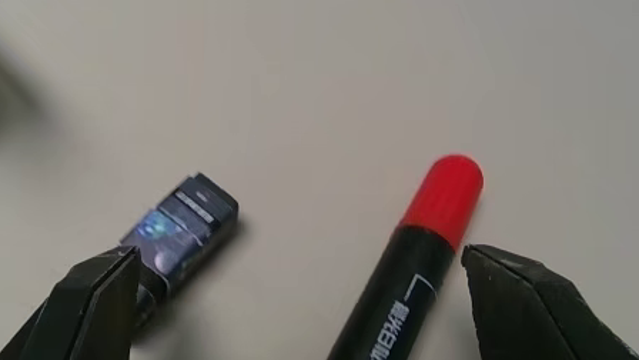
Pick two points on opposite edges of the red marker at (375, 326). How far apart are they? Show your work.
Physical span ≈ 1.7 cm
Edge pixels: (351, 313), (412, 346)
Span in the image = sqrt((412 - 351)^2 + (346 - 313)^2) = 69 px
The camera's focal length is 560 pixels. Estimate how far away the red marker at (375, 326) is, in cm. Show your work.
Distance = focal length * physical span / span in the image = 560 * 1.7 / 69 = 13.8 cm
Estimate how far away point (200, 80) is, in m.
0.177
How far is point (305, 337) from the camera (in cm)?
15.0
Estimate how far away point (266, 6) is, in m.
0.190
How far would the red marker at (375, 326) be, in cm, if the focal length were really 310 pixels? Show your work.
Distance = focal length * physical span / span in the image = 310 * 1.7 / 69 = 7.6 cm
